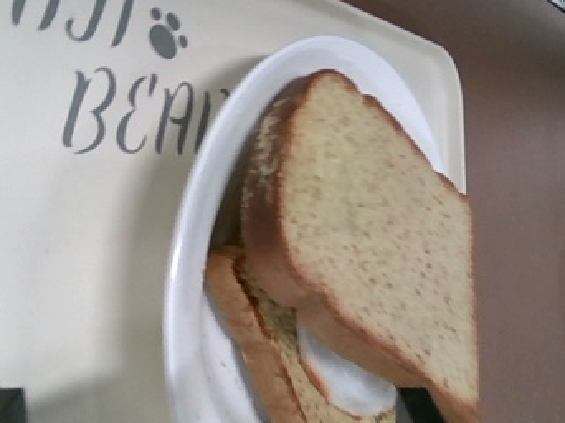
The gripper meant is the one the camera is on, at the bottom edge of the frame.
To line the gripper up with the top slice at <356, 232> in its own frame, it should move 4.9 cm to the right and 2.9 cm up.
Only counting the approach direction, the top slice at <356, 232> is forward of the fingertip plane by 7.9 cm.
